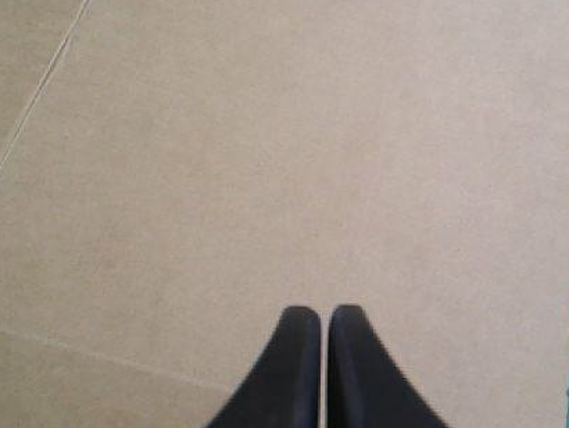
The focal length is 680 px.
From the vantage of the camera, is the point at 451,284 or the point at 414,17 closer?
the point at 451,284

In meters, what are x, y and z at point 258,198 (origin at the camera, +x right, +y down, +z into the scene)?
(-0.012, -0.008, 0.331)

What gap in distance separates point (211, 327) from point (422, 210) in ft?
0.37

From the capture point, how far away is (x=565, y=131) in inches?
13.37

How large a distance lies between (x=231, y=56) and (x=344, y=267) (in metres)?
0.13

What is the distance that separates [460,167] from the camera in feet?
1.09

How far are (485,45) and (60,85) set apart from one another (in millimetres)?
227

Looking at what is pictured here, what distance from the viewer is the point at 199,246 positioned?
1.058 ft

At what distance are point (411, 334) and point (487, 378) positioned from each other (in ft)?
0.12

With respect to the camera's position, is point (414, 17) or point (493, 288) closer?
point (493, 288)

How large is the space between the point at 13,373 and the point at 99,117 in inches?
5.07

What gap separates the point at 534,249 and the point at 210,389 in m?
0.16

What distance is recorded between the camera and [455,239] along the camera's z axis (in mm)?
319

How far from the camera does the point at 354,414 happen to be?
8.6 cm

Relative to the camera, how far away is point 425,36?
366 mm

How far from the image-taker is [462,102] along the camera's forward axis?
349mm

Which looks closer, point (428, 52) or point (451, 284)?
point (451, 284)

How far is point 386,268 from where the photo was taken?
0.31m

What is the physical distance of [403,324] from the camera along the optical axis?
30.4 cm

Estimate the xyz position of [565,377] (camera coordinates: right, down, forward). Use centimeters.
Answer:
(11.9, 6.9, 29.3)

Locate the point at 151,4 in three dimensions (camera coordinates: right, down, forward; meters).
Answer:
(-0.074, -0.117, 0.382)
